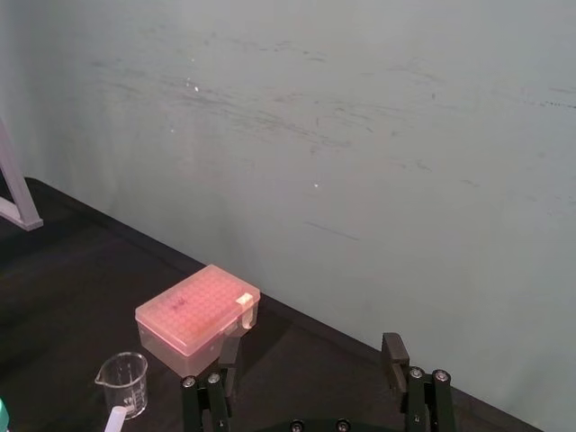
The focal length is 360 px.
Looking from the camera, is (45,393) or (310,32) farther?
(310,32)

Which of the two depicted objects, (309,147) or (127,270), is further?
(309,147)

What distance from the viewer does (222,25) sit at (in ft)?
2.263

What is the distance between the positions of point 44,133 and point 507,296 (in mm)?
1421

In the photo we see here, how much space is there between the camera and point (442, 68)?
0.527 metres

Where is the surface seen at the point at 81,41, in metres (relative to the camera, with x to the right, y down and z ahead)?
(-0.552, -0.473, 0.922)

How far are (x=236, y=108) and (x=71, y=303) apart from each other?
0.484 metres

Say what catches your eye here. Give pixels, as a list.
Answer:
- small glass beaker [121, 382]

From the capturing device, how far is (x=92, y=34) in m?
0.889

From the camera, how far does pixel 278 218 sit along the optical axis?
80.2cm

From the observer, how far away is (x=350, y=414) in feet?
1.161

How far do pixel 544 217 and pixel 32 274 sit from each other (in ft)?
2.443

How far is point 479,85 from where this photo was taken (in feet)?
1.674

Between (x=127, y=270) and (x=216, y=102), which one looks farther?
(x=216, y=102)

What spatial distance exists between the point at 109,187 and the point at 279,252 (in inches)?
25.31

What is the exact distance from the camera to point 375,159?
632 mm

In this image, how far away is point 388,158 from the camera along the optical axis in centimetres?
62.0

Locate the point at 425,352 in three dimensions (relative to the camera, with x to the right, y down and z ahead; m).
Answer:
(0.277, 0.271, 0.730)
